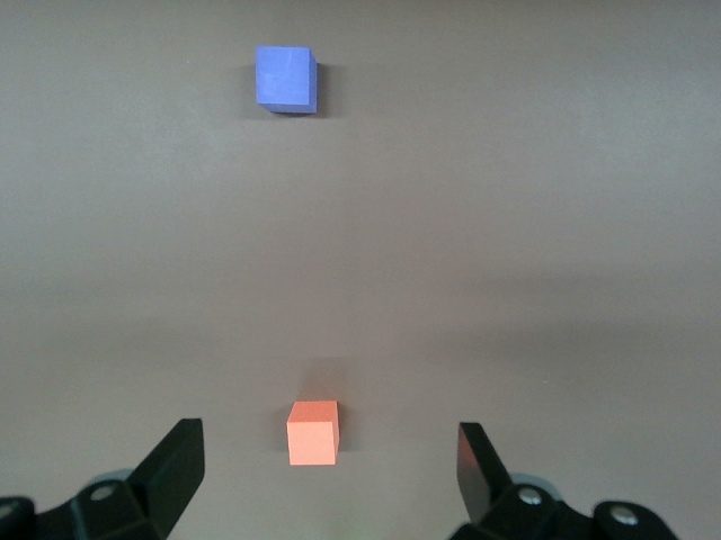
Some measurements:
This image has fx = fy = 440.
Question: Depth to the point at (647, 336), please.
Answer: 59.3 centimeters

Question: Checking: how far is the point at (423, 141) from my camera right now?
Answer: 54.7 centimeters

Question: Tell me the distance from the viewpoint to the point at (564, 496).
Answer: 64.6 centimeters

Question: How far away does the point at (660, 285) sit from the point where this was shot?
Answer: 57.7 centimeters

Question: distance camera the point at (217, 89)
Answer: 54.0 centimeters

